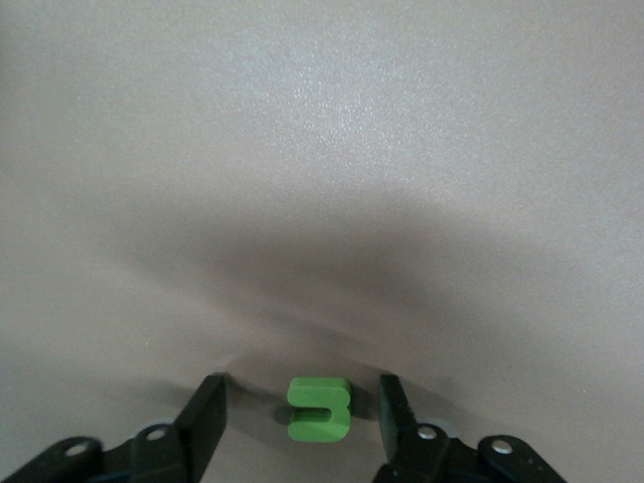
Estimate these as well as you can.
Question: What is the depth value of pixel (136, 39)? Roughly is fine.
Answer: 0.13m.

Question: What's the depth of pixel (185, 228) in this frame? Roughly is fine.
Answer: 0.14m.

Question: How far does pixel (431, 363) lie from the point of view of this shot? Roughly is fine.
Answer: 0.15m.

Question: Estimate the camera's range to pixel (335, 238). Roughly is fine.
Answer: 0.14m.

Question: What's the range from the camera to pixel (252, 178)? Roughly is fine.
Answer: 0.14m.

